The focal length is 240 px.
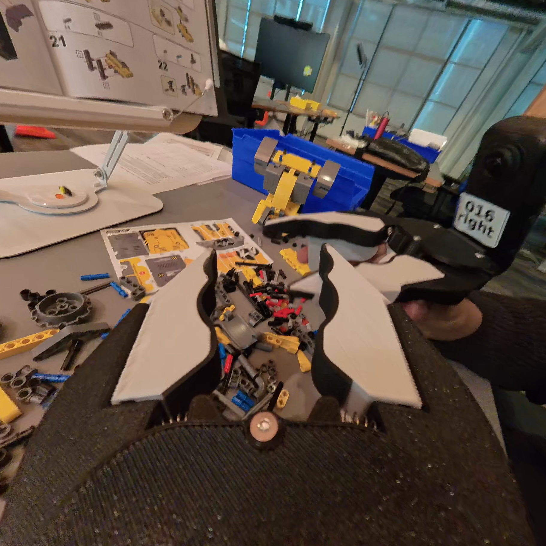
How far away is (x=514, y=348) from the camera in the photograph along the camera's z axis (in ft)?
0.847

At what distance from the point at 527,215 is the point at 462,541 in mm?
199

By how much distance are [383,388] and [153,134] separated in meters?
3.531

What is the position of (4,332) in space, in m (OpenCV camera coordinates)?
(-0.209, 0.046, 0.183)

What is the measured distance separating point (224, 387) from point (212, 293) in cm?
12.2

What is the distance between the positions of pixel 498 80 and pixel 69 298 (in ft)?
23.086

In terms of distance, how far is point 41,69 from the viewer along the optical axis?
19.5 cm

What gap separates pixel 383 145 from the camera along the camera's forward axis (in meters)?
1.499

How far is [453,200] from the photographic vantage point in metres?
1.760

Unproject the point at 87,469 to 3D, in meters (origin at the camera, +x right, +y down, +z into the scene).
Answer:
(-0.038, 0.040, 0.048)

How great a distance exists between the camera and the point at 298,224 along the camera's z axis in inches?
7.75

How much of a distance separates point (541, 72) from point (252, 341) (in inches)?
261.27

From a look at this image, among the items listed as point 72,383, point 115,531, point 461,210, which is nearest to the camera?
point 115,531

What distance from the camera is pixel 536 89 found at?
13.334 feet

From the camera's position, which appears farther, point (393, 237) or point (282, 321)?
point (282, 321)

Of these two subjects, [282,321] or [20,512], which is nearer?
[20,512]

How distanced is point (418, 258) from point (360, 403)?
0.153 m

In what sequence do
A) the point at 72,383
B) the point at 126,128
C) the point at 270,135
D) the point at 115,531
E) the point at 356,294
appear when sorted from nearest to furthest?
the point at 115,531, the point at 72,383, the point at 356,294, the point at 126,128, the point at 270,135

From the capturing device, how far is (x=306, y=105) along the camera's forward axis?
378.4 centimetres

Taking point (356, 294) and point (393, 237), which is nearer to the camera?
point (356, 294)

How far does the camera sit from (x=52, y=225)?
282 millimetres

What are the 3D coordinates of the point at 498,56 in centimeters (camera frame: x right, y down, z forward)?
(413.8, -396.7, 452.5)

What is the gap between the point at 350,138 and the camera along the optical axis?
1.689 metres
